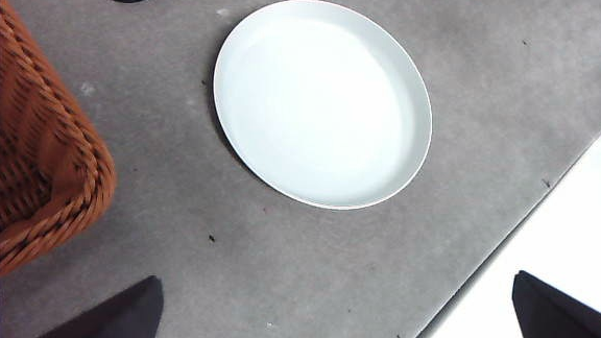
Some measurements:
After a 10 cm push forward along its pointing axis, is the end effector still shy of the wicker basket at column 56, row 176? yes
The gripper must shift which way to line up with the white plate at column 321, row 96, left or right? left
Would a move to the left bring the gripper in line with the wicker basket? yes
